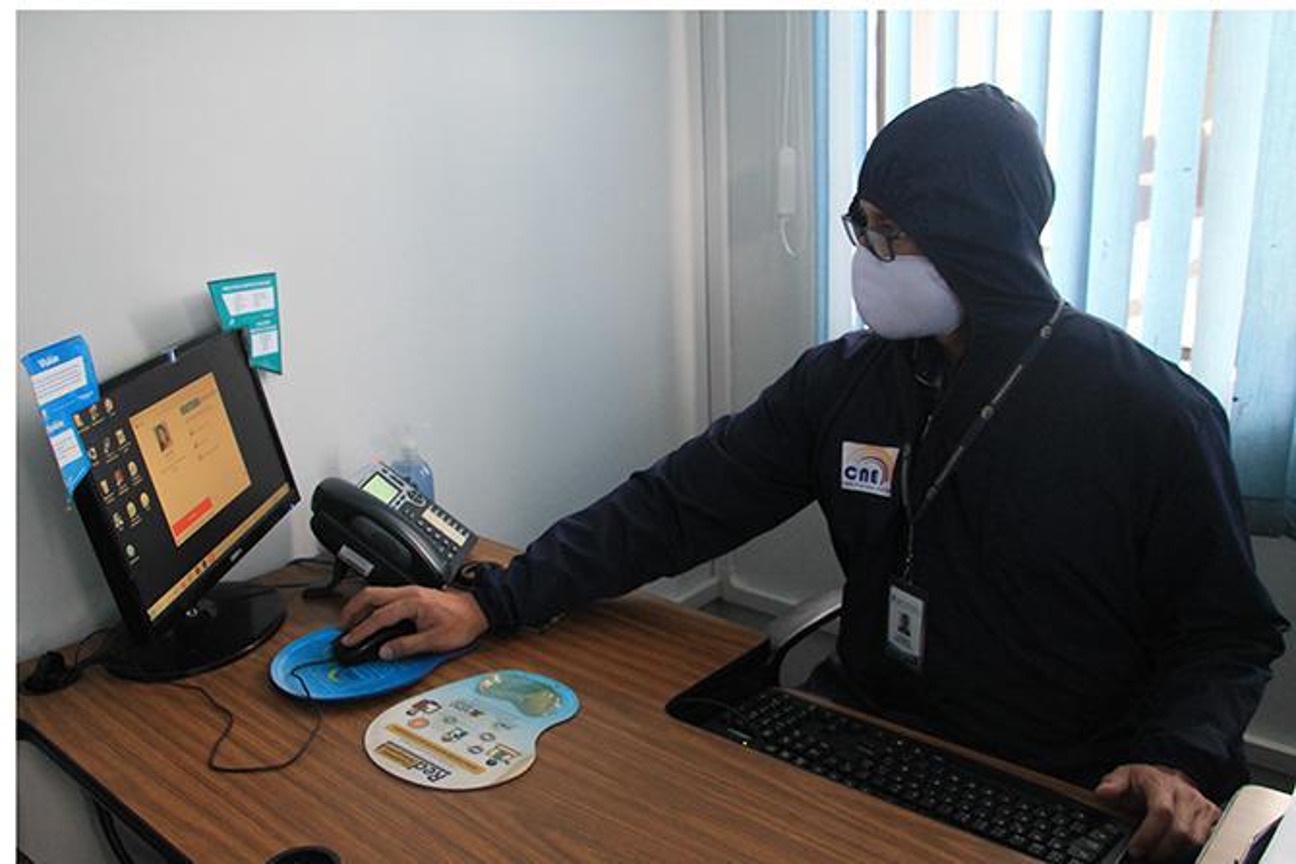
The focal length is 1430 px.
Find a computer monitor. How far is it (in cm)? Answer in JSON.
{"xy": [182, 503], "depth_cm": 153.7}
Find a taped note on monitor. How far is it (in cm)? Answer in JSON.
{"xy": [64, 401], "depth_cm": 138.3}
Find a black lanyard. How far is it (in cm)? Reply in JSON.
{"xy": [962, 441], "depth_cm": 153.4}
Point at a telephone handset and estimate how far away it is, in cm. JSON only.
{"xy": [387, 530], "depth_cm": 165.6}
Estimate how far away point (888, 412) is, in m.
1.611
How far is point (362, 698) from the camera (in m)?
1.459
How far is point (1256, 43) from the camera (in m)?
1.880
